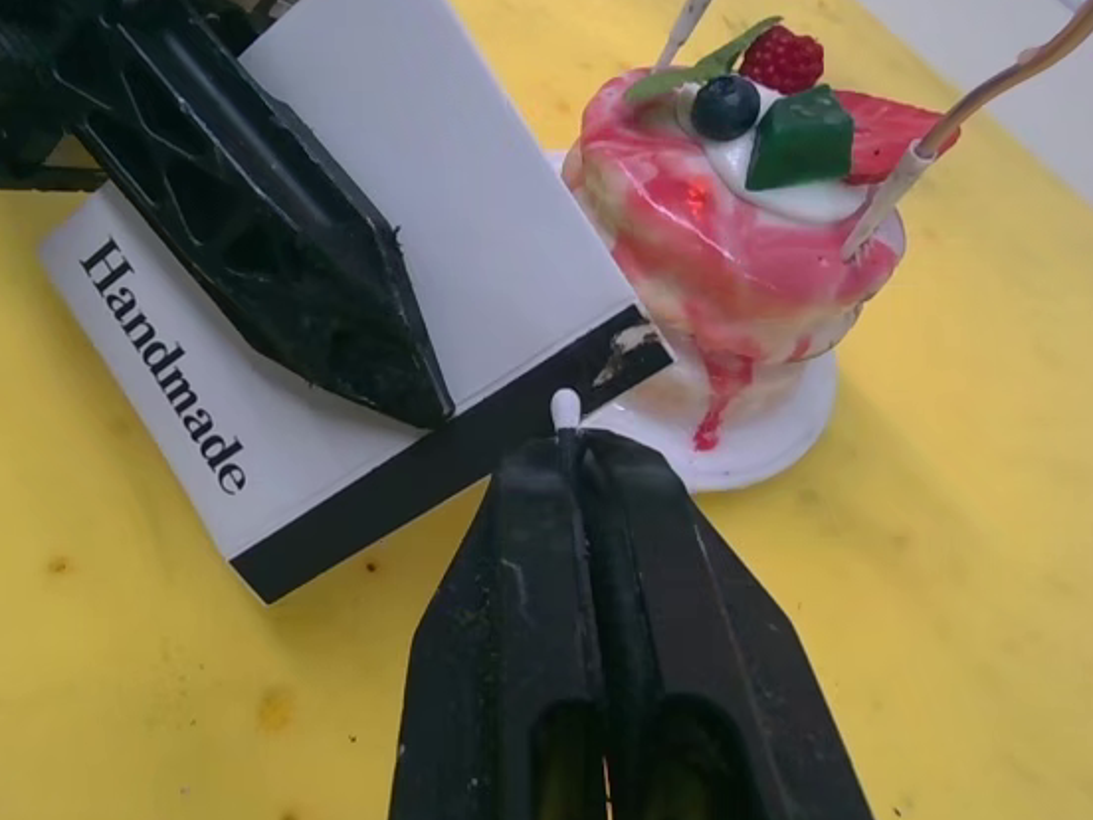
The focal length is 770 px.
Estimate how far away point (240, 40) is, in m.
0.122
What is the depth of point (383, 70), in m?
0.113
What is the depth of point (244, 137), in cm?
11.0
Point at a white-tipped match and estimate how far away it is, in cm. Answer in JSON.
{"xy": [567, 407], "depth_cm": 10.9}
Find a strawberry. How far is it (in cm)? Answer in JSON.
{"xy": [781, 60], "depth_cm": 17.4}
